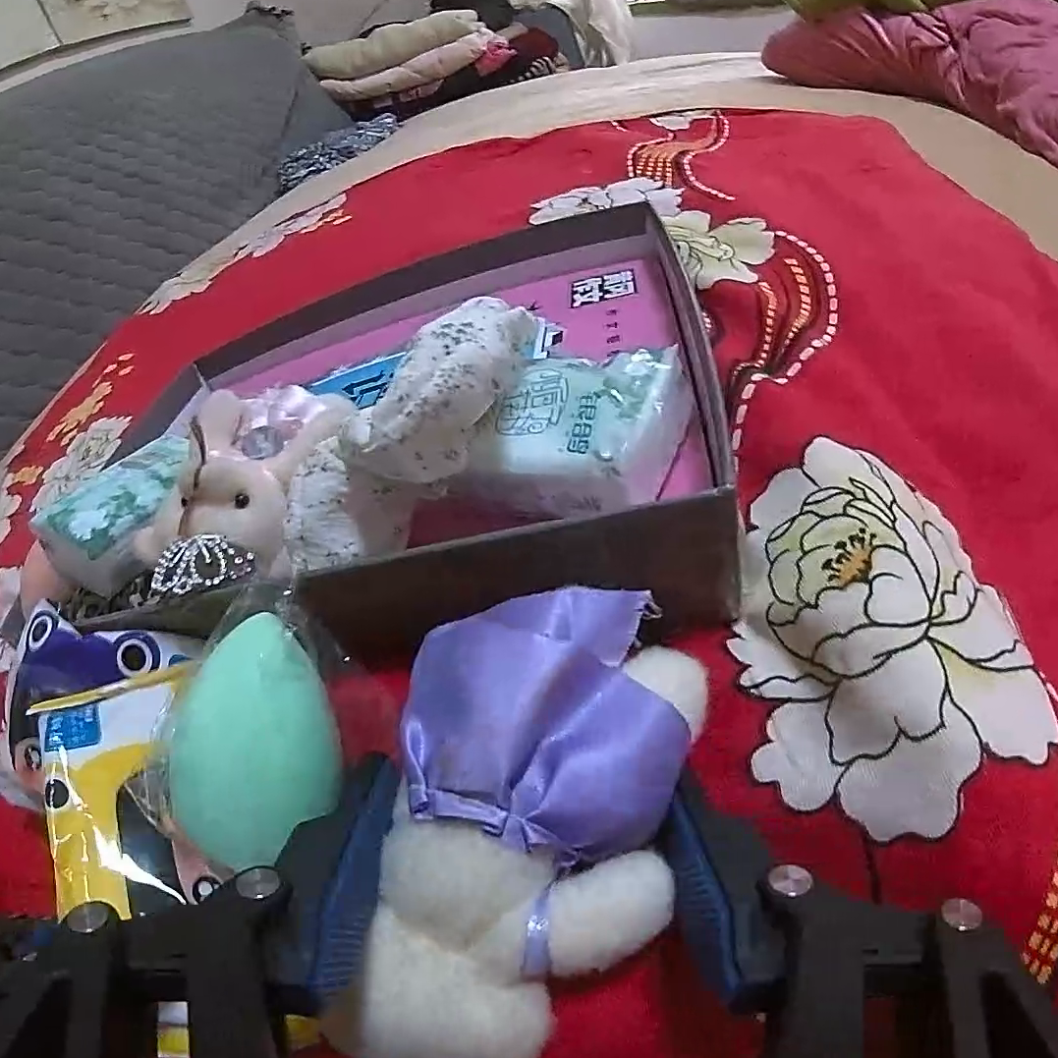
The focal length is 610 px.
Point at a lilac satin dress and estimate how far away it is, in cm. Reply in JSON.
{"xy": [533, 758], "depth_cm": 9.5}
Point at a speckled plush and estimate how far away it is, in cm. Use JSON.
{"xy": [435, 385], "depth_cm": 12.0}
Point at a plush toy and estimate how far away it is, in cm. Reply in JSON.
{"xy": [524, 837], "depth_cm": 9.0}
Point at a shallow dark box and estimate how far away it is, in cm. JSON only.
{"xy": [566, 568], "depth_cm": 12.7}
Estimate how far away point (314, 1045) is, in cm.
10.2
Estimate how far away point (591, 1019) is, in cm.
9.6
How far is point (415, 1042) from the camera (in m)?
0.080
